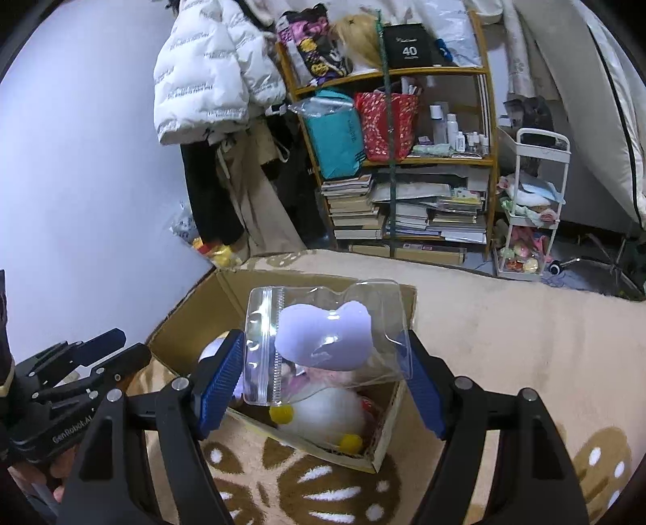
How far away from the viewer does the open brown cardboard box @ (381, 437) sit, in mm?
It's about 114 millimetres away.

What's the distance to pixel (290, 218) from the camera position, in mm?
Pixel (290, 218) sits about 1073 millimetres away.

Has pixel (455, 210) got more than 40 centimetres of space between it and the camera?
Yes.

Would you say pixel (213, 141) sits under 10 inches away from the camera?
No.

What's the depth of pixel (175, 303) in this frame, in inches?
Close to 42.5 inches.

